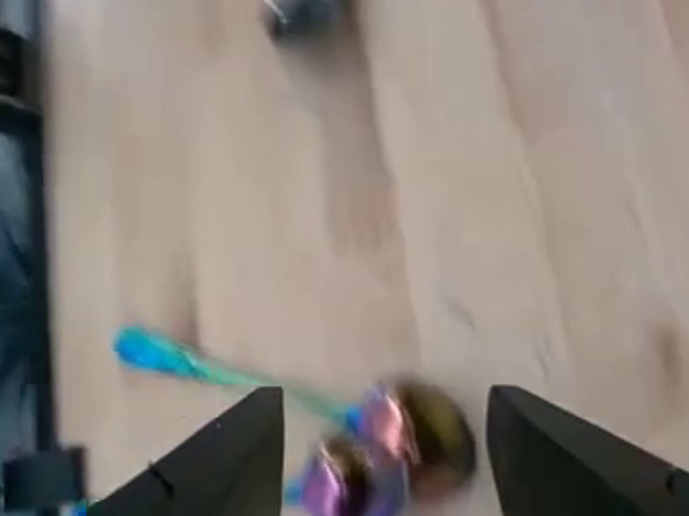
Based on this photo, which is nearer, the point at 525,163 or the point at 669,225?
the point at 669,225

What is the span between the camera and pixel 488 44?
0.232 meters

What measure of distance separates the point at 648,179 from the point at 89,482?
9.99 inches

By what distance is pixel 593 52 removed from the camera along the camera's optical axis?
0.214 m

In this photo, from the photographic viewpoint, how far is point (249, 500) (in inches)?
2.99

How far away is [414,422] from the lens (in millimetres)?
206

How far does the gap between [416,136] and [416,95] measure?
16mm

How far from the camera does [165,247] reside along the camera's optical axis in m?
0.291

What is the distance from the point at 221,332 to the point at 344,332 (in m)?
0.057

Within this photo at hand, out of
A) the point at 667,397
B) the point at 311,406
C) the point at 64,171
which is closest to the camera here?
the point at 667,397

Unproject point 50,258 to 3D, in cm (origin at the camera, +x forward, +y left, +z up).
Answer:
(33.1, 14.9, 0.0)

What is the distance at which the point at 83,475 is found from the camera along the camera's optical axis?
290 mm

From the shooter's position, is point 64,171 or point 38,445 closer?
point 38,445

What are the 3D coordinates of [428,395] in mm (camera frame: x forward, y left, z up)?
(216, -27, -45)

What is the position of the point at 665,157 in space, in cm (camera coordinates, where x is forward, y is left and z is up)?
(19.7, -9.3, 2.9)

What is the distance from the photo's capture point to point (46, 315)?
324mm

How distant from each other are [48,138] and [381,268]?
21.6 cm

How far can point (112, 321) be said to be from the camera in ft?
0.983

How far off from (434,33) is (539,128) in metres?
0.056

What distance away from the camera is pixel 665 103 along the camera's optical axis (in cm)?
20.0

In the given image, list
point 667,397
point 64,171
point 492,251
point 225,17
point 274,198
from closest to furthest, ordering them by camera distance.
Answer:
1. point 667,397
2. point 492,251
3. point 274,198
4. point 225,17
5. point 64,171

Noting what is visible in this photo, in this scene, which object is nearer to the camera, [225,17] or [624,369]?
[624,369]

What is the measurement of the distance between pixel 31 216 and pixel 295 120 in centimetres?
16.7
